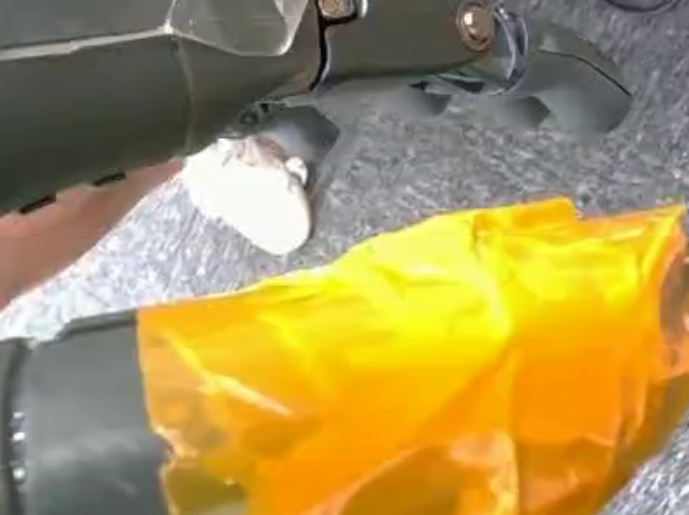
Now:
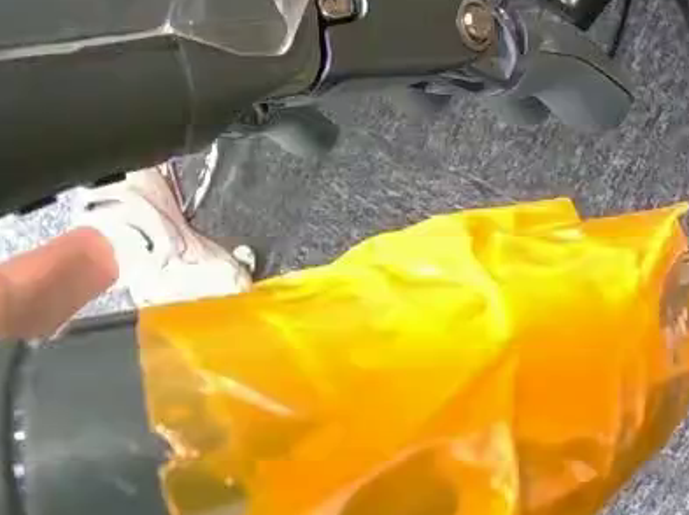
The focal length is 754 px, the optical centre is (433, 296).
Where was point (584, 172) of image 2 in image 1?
[659, 98]
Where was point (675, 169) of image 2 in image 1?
out of view
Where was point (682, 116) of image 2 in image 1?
out of view
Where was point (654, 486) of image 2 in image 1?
out of view
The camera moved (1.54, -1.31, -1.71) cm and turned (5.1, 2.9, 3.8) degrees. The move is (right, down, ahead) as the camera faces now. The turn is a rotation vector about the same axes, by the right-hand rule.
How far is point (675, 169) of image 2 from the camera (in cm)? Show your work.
Match in image 1: out of view, so can't triangulate
Depth: about 67.7 cm
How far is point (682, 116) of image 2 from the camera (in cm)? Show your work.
Match in image 1: out of view, so can't triangulate
Depth: about 68.0 cm
